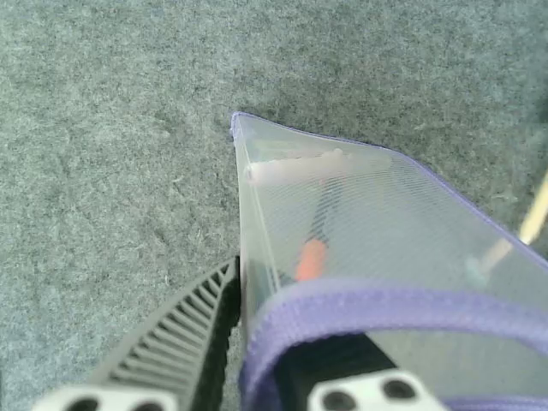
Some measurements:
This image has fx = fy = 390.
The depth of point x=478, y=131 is 29 centimetres.
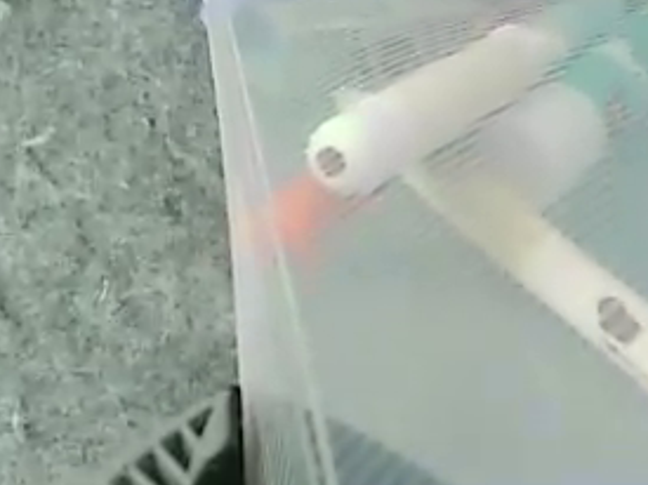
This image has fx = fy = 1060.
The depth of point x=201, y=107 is 26 centimetres.
